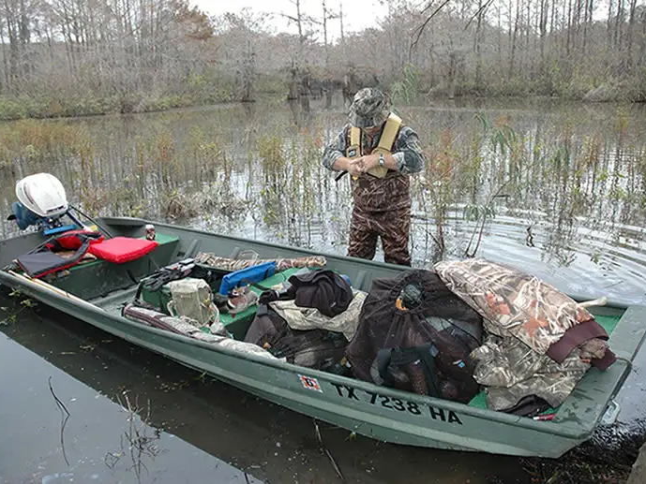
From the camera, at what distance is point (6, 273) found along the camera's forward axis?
15.8 feet

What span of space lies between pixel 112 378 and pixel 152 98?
79.7 feet

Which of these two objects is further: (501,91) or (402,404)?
(501,91)

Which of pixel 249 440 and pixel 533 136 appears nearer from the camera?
pixel 249 440

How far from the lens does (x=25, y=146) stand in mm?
12808

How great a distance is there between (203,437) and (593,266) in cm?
417

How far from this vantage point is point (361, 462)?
3085 mm

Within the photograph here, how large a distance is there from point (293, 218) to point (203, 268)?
2.84 metres

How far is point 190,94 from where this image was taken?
29.5 meters

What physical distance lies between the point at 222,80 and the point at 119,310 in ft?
94.9

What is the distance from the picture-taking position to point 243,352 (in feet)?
10.6

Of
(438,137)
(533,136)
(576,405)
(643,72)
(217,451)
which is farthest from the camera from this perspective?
(643,72)

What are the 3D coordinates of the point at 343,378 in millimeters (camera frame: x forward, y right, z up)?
(2880, 110, -730)

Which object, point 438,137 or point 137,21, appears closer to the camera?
point 438,137

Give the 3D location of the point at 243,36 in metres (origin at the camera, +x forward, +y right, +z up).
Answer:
(32.94, -4.87, 12.61)

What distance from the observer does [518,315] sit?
8.28ft

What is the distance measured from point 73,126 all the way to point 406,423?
17.1m

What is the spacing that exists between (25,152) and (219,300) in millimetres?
10537

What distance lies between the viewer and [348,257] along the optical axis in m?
4.40

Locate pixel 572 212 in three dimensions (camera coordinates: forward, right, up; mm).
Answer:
(6809, 3138, 366)

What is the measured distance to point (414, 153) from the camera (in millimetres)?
4286

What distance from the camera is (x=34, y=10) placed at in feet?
96.2

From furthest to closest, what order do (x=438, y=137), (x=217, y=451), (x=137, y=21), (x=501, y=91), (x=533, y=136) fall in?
(x=137, y=21), (x=501, y=91), (x=533, y=136), (x=438, y=137), (x=217, y=451)
